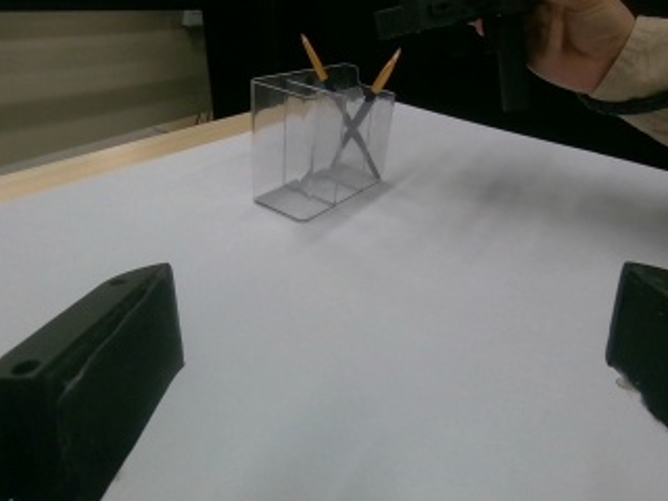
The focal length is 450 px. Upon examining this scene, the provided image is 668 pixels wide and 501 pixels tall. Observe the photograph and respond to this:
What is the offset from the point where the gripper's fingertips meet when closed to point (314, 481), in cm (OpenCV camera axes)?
(-2.2, 8.8, 7.3)

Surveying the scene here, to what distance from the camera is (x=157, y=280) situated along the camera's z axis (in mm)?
81

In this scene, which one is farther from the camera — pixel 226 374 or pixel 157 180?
pixel 157 180

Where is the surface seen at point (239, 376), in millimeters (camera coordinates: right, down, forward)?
(-48, 64, 230)

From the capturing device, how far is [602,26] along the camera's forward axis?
33.5cm

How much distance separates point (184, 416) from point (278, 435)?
4.4 centimetres

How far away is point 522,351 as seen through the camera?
26.2 centimetres

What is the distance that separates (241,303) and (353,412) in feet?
0.329

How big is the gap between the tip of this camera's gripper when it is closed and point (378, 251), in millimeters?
229

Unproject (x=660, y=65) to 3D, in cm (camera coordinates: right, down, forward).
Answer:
(25.3, -14.3, 34.0)

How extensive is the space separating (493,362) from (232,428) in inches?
5.70

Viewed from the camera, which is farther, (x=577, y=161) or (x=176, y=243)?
(x=577, y=161)

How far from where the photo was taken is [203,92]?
1827mm

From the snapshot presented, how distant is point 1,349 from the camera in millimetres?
233

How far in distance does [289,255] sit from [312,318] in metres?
0.068

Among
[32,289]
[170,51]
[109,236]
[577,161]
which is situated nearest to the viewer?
[32,289]

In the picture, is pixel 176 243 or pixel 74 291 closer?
pixel 74 291

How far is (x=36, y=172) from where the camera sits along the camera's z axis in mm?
453

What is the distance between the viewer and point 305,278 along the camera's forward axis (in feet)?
0.999

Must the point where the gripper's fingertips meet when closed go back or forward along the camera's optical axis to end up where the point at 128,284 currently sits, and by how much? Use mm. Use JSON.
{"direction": "back", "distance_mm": 35}

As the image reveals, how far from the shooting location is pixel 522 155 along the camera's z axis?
0.553m

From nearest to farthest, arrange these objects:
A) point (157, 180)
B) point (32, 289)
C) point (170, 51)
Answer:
point (32, 289) → point (157, 180) → point (170, 51)

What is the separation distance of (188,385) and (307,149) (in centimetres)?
18.9

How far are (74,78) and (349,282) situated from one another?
147.9 centimetres

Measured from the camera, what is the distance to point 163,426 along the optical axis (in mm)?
203

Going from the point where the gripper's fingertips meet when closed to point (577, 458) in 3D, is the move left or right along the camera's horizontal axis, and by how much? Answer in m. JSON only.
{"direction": "right", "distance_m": 0.099}

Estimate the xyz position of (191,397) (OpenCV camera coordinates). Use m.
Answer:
(-0.068, 0.070, 0.217)
